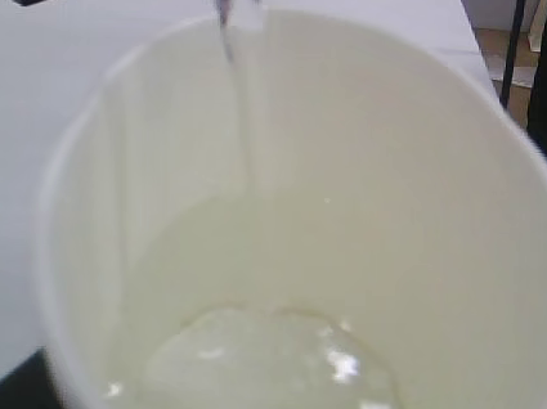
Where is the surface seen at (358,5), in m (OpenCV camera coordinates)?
(0.063, -0.147, 0.461)

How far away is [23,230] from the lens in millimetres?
263

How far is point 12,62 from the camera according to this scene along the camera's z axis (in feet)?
1.209

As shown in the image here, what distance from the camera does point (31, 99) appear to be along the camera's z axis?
339 mm

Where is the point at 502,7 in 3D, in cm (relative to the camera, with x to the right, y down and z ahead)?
(69.4, -60.0, 191.4)

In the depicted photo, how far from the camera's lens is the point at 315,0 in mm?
463

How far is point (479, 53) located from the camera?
0.415 m

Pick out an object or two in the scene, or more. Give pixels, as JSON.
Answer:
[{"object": "cup", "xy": [469, 268]}]

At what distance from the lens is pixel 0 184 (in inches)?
11.22

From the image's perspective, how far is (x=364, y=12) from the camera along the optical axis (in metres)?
0.452

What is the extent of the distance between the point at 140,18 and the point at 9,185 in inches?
7.27

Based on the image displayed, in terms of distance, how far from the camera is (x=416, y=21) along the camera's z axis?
445 mm
